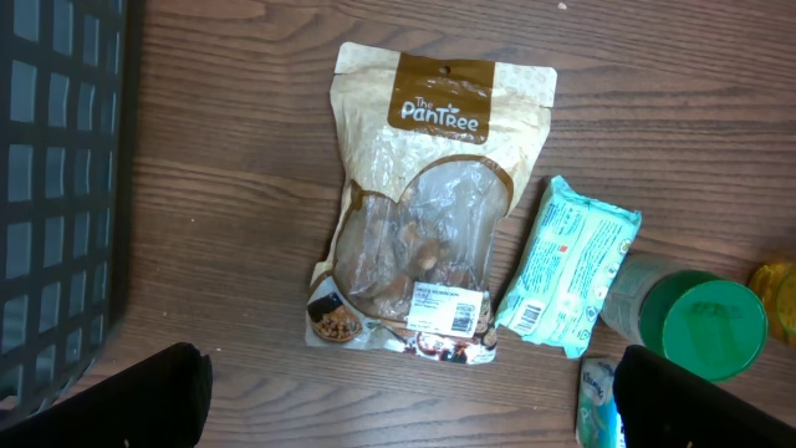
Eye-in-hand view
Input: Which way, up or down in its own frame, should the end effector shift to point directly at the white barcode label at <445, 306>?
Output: down
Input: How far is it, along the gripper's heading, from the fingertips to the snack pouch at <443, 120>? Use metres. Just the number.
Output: 0.208
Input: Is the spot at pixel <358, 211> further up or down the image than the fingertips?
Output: up
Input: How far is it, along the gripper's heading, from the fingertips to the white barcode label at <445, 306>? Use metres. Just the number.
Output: 0.160
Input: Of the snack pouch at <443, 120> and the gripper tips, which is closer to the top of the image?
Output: the snack pouch at <443, 120>
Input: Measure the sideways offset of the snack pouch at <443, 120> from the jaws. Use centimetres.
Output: right: 3.0
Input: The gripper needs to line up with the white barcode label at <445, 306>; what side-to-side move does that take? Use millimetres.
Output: right: 33
